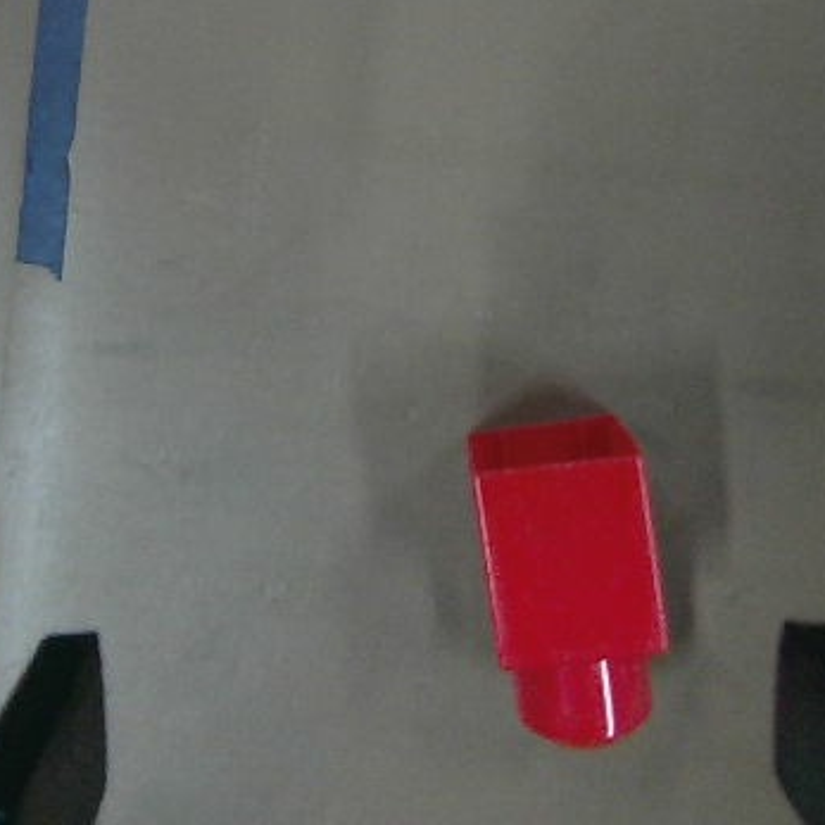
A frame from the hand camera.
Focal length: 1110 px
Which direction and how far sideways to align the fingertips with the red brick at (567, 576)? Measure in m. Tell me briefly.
0.027m to the right or so.
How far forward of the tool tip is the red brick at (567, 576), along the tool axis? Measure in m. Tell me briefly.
0.038m.
